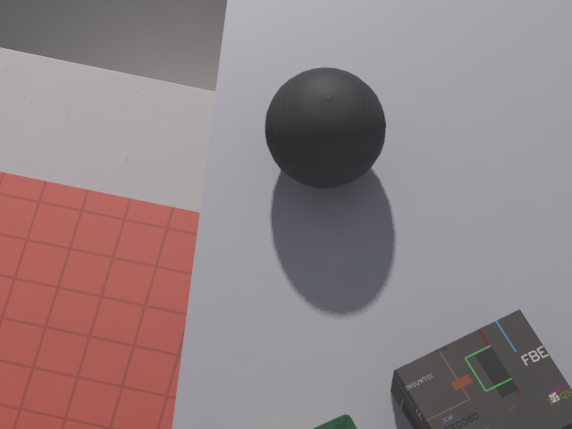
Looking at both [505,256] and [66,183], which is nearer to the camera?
[505,256]

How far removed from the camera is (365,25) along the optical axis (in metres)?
1.164

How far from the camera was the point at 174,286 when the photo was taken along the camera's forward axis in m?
1.402

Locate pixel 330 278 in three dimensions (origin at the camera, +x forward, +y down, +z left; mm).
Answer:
(1084, 35, -24)

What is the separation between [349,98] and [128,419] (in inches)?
14.97

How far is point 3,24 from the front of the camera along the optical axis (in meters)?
2.310

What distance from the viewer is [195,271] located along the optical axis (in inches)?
42.69

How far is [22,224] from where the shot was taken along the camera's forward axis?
4.669ft

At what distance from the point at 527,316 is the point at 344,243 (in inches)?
4.26

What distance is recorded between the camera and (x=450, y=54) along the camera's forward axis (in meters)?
1.156

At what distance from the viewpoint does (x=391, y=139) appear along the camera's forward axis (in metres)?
1.127

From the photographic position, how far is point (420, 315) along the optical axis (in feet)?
3.525

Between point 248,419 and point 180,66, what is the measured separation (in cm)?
127.9

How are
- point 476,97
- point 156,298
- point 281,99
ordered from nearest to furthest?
1. point 281,99
2. point 476,97
3. point 156,298

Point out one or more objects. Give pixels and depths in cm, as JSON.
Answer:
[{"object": "ball", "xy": [325, 128], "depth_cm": 105.7}]

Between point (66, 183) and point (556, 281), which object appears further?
point (66, 183)

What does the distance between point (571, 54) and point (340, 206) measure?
17.0 cm

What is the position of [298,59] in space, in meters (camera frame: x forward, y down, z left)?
(1.152, -0.090, -0.008)
